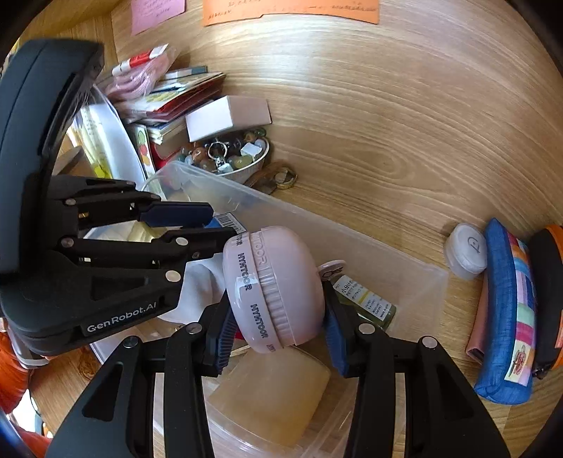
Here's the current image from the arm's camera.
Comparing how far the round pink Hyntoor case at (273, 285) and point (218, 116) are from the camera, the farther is point (218, 116).
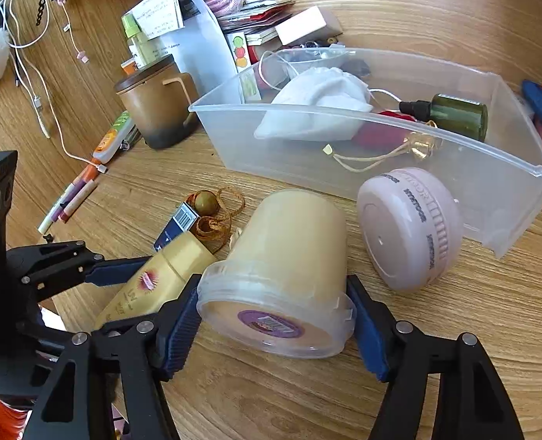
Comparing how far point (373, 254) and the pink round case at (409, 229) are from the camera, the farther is point (373, 254).
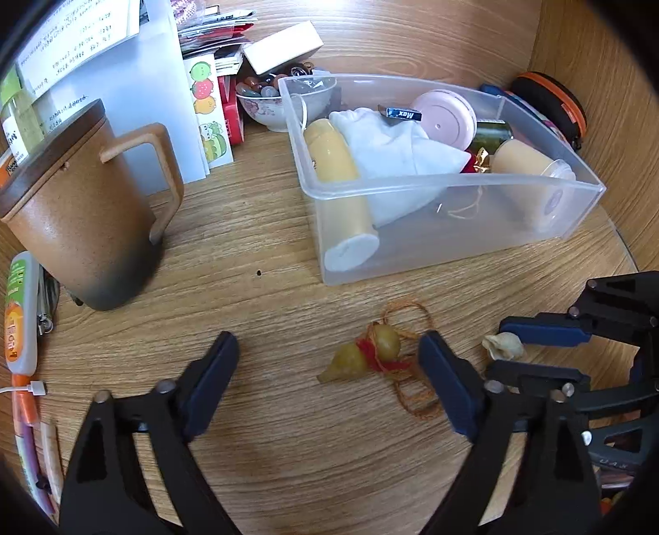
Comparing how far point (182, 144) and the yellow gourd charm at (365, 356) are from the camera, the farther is point (182, 144).
